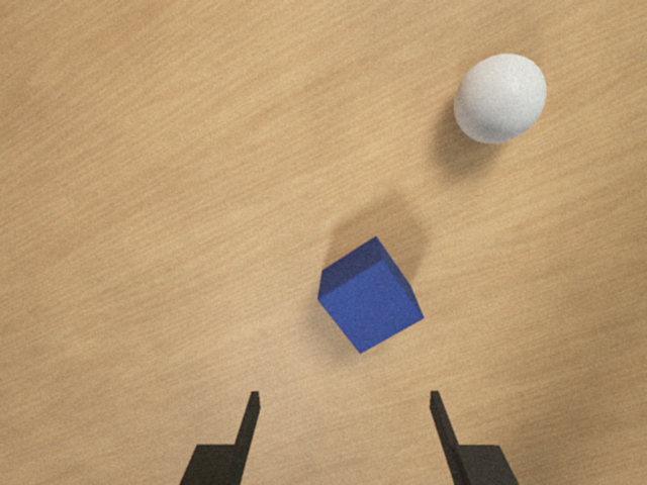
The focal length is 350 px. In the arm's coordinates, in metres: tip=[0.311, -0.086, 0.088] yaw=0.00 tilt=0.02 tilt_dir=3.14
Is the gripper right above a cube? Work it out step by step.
Cube: pixel (368, 296)
Where the gripper would land: (344, 316)
Gap right in the image ≈ 0.014 m
Gap up in the image ≈ 0.012 m
Image right, in the arm's axes = (cos(yaw), sin(yaw)) = (cos(0.00), sin(0.00)) = (1.000, 0.000)
Image up, in the arm's axes = (-sin(yaw), cos(yaw)) = (0.000, 1.000)
Move = gap right · image right + gap up · image up = 0.014 · (1.000, 0.000) + 0.012 · (0.000, 1.000) = (0.014, 0.012) m
Goal = tip + move = (0.311, -0.086) + (0.014, 0.012) = (0.325, -0.074) m
Length of the move = √(0.014² + 0.012²) = 0.018 m
Lined up (within 0.02 m)? 0.018 < 0.02, so yes
